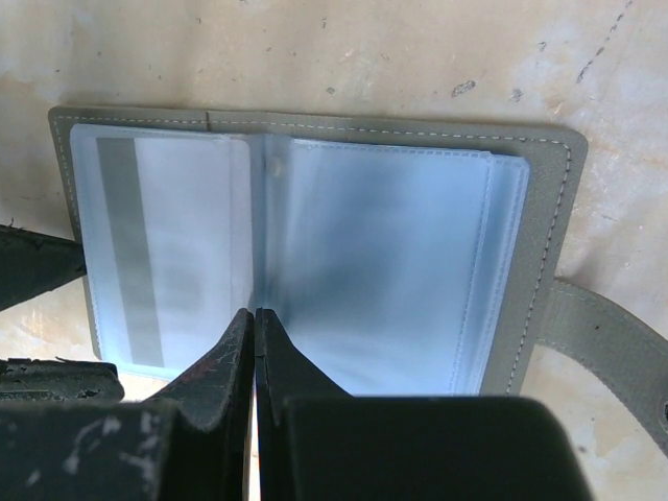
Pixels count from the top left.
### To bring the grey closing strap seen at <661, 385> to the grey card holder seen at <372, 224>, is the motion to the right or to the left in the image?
left

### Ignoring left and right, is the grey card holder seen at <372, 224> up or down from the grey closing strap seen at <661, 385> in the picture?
up

